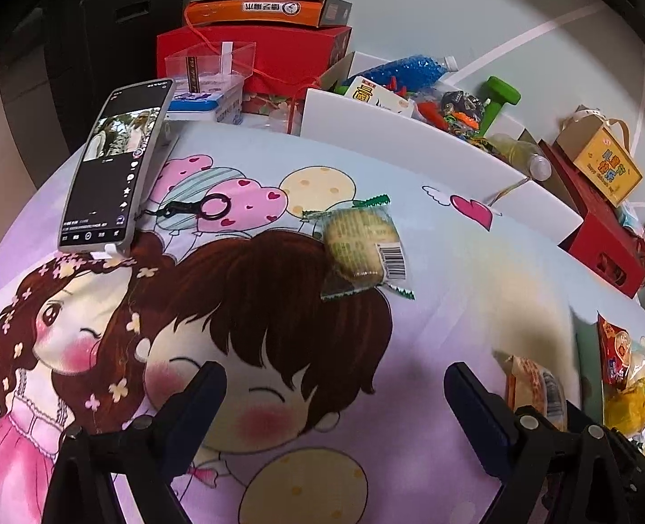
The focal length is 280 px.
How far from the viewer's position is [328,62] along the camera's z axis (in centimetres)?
32.2

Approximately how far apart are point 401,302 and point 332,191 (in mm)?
104

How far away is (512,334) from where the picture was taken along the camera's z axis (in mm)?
173

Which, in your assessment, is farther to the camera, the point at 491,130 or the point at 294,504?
the point at 491,130

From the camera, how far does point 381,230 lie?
0.178 metres

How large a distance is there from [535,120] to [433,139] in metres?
0.420

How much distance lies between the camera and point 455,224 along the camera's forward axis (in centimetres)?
22.6

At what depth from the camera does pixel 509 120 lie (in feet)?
1.447

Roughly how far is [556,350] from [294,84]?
0.462 m

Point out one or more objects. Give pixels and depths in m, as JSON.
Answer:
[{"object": "wrapped biscuit", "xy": [362, 249], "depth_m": 0.168}]

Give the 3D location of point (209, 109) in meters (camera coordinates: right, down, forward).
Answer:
(-0.142, -0.195, 0.288)

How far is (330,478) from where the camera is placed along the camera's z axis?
0.105 meters

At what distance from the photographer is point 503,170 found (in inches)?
10.27

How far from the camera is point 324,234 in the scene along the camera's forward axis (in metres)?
0.171

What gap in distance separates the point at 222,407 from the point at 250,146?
220mm

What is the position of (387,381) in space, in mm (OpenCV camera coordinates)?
(36, 66, 141)

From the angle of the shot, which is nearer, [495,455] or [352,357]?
[495,455]

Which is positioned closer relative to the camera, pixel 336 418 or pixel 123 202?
pixel 336 418
